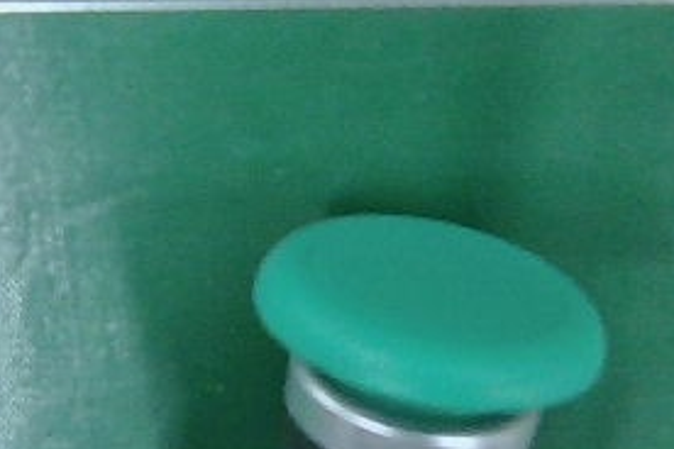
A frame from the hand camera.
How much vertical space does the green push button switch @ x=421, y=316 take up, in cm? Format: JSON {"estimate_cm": 2.0}
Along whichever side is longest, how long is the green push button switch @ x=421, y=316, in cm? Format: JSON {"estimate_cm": 4.2}
